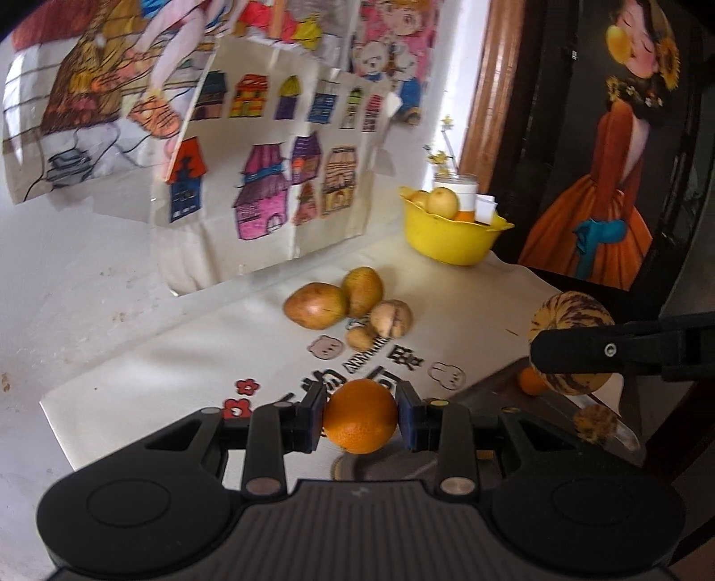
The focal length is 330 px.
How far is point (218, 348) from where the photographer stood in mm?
315

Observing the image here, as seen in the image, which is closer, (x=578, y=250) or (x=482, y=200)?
(x=482, y=200)

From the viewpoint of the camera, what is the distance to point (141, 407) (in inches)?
9.14

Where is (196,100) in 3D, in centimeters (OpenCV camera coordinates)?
(-13.6, -17.4, 21.0)

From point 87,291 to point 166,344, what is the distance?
102 millimetres

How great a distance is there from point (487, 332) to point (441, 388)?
5.77 inches

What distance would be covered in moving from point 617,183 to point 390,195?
0.808 meters

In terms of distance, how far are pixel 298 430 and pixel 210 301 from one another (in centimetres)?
30.1

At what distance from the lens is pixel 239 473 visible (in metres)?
0.212

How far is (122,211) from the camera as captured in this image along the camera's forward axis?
0.228m

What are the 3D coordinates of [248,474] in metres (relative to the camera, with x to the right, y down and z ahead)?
(-0.025, 0.036, 0.064)

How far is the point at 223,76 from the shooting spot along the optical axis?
0.748ft

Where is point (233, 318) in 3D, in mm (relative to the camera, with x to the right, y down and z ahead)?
(-144, 9, 360)

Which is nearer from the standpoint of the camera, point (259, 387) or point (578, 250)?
point (259, 387)

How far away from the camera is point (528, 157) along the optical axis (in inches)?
29.18

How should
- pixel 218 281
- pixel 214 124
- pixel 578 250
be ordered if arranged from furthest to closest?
pixel 578 250
pixel 218 281
pixel 214 124

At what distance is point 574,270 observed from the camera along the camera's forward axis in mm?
941

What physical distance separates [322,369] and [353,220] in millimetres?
298

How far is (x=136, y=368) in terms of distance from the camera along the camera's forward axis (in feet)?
0.861

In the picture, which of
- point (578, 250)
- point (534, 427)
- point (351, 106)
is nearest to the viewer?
point (534, 427)

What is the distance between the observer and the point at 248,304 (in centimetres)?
38.8

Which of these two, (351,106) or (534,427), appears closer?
(534,427)

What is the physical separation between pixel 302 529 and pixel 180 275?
0.999ft
